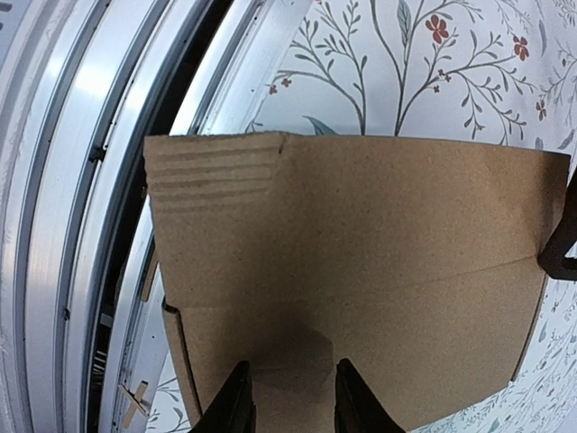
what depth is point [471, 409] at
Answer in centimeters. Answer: Somewhere near 21.5 cm.
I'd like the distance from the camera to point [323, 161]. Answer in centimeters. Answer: Approximately 8.5 cm.
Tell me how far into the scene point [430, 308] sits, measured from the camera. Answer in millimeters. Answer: Somewhere near 102 mm.
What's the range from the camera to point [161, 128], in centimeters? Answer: Somewhere near 13.4 cm.
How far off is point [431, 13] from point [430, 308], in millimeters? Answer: It comes to 149 mm.
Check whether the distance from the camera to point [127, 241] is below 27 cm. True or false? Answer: True
